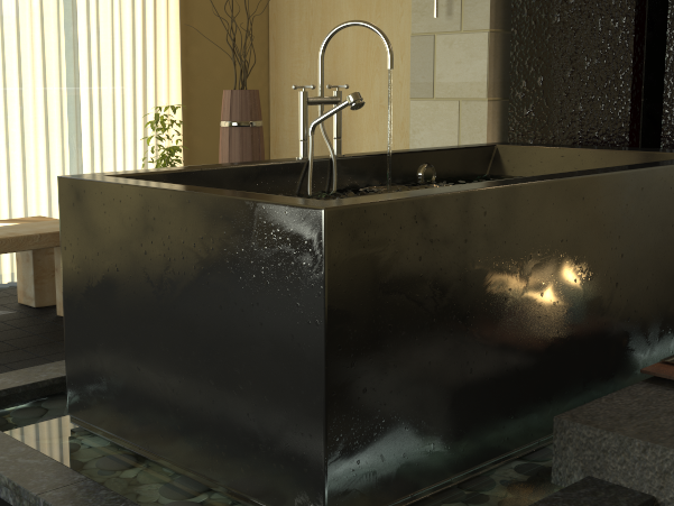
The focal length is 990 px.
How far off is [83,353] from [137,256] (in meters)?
0.42

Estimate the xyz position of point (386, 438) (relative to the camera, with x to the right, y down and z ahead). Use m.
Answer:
(0.11, 0.42, 2.25)

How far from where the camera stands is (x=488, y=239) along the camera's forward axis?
2.45 metres

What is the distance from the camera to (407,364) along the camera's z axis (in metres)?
2.28

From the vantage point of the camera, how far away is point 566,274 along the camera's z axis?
272 centimetres

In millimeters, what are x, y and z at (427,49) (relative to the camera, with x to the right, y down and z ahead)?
(433, -974, 4809)

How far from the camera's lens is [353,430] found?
85.5 inches

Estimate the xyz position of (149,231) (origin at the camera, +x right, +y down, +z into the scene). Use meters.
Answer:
(-0.47, -0.05, 2.47)

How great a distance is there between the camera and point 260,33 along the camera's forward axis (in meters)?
6.00

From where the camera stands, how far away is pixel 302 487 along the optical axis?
218 cm

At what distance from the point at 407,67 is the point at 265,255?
335 cm

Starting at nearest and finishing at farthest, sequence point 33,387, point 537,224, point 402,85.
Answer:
point 537,224 < point 33,387 < point 402,85

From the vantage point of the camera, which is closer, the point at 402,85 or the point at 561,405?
the point at 561,405

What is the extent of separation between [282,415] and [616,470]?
79cm

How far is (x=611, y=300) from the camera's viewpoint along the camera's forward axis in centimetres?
291

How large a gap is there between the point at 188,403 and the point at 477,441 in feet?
2.37

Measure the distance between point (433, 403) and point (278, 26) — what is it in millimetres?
4042

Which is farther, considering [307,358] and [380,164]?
[380,164]

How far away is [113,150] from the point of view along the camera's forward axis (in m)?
5.31

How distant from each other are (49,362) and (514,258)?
187 cm

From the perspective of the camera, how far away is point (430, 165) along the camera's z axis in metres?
3.78

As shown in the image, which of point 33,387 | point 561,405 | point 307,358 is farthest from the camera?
point 33,387

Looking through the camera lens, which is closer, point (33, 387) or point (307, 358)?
point (307, 358)
